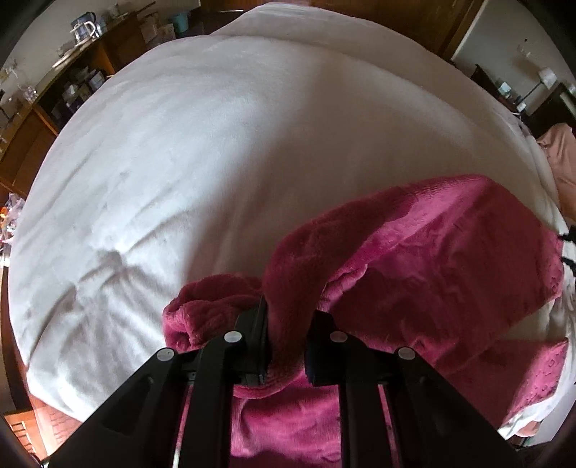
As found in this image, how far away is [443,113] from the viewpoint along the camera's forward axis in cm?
25.4

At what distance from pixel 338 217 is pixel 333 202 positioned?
0.343 ft

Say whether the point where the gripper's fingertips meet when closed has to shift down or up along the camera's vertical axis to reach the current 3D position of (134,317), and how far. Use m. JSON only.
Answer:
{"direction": "down", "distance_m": 0.059}

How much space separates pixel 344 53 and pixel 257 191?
28.9 cm

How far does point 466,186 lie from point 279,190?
0.633 feet

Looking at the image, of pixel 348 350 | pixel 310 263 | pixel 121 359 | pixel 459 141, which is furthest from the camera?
pixel 459 141

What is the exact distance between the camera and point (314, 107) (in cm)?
23.1

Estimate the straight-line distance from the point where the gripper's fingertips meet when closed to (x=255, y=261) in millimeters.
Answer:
91

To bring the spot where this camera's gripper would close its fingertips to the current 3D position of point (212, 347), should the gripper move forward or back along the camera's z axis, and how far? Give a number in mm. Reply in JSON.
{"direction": "back", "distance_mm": 61}

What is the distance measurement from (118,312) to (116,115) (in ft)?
0.876

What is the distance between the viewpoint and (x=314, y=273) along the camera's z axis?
104 mm

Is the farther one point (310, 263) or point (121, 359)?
point (121, 359)

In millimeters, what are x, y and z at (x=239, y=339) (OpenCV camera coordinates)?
(-17, 37, 74)

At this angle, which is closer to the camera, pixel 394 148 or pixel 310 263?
pixel 310 263

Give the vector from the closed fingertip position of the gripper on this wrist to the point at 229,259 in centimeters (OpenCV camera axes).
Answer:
(-5.7, -1.4, 8.6)

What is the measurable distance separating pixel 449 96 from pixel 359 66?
21.0cm

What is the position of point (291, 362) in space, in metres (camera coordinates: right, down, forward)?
(0.003, 0.053, 0.083)

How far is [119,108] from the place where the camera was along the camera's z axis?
0.673 ft

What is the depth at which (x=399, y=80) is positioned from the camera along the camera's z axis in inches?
10.15

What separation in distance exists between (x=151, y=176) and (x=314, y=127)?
0.639ft

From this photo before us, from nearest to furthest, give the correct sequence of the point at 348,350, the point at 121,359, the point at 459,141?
1. the point at 348,350
2. the point at 121,359
3. the point at 459,141

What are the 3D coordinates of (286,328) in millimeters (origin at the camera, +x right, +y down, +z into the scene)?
(0, 37, 86)

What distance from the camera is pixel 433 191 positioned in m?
0.144

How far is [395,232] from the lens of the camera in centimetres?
14.5

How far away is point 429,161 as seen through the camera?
0.229m

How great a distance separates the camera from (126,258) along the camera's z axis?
0.219 metres

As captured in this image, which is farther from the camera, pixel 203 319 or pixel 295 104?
pixel 295 104
